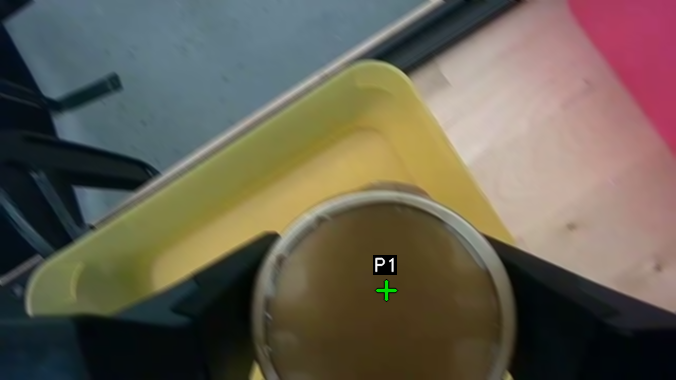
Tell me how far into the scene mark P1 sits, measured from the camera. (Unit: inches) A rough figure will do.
3 inches
